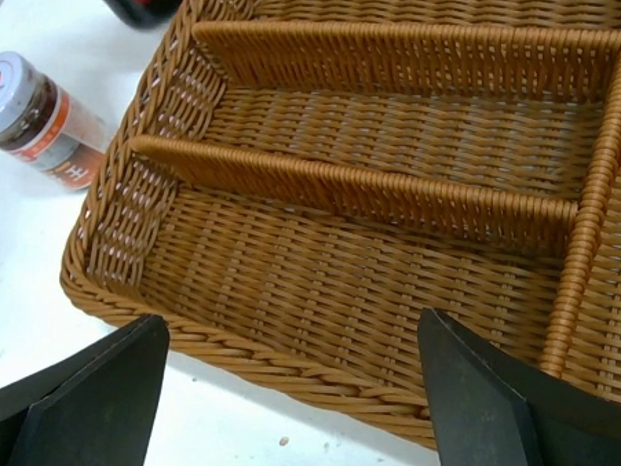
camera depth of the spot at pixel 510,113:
30 cm
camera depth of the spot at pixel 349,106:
34 cm
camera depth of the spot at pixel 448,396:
12 cm
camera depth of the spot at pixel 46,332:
39 cm
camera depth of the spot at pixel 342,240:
31 cm
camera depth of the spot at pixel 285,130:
36 cm
